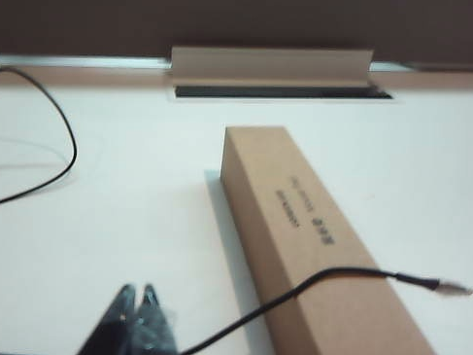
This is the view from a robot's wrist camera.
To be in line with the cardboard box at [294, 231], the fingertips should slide 9 centimetres to the right.
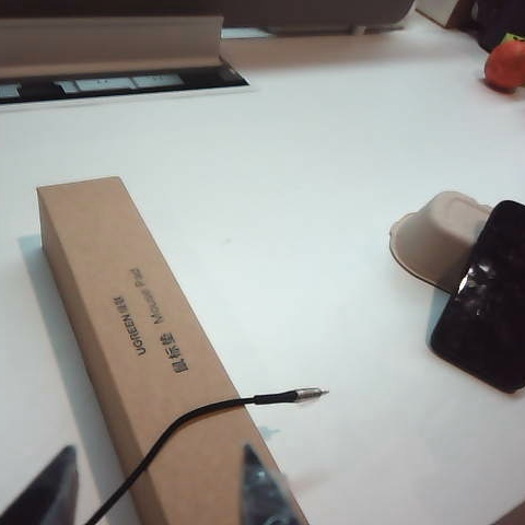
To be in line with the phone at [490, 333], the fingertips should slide 24 centimetres to the right.
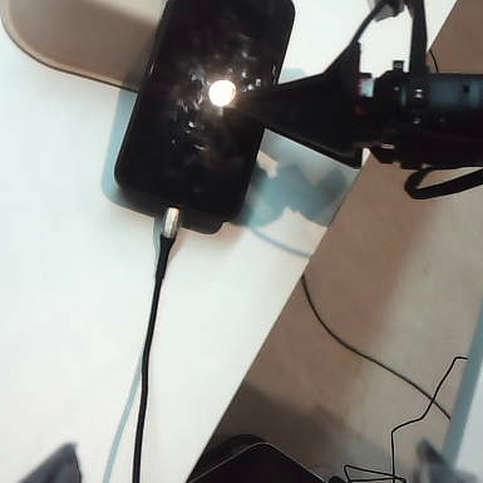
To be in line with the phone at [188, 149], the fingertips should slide 6 centimetres to the left.
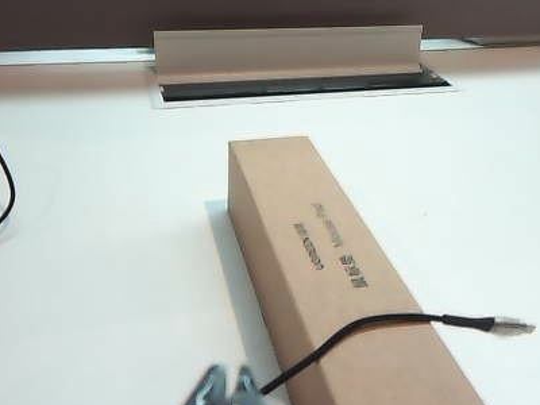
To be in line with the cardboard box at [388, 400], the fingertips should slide 5 centimetres to the right.
